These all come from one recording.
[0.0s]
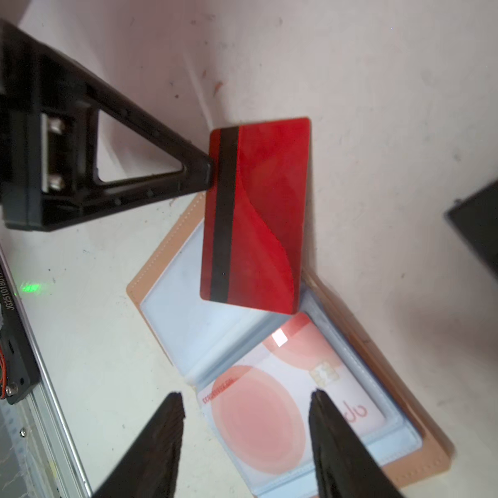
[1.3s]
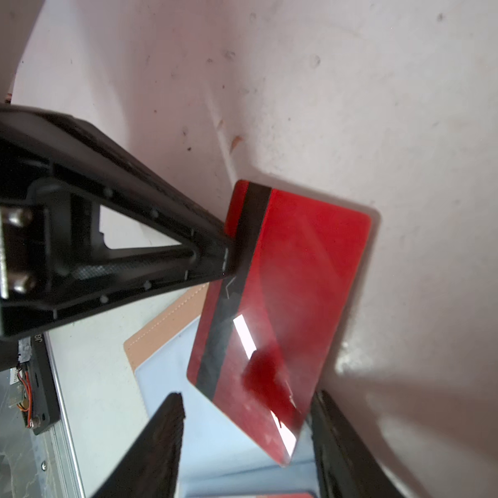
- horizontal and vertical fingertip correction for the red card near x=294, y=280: 18 mm right, 34 mm up
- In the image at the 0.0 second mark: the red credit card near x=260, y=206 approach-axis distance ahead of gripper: 68 mm
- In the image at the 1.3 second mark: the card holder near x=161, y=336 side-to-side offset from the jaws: 46 mm left
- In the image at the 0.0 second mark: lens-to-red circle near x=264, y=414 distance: 141 mm
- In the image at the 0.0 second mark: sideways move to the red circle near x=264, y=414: 11 mm right
